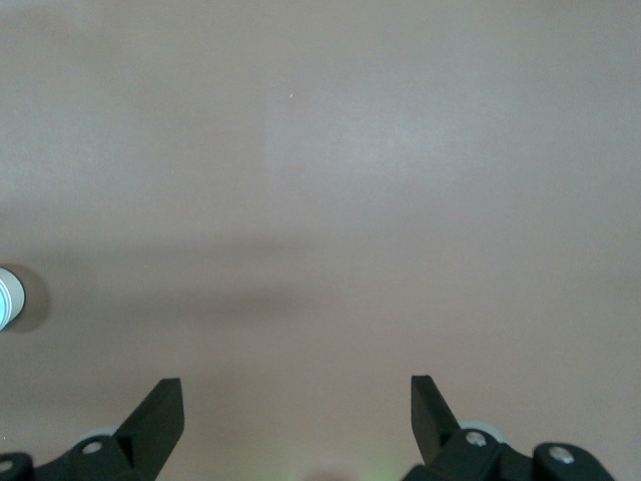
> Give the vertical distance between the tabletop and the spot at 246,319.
about 0.0 centimeters
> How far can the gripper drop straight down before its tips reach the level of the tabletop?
about 49.1 centimeters
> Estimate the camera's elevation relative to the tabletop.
about 64.5 centimeters
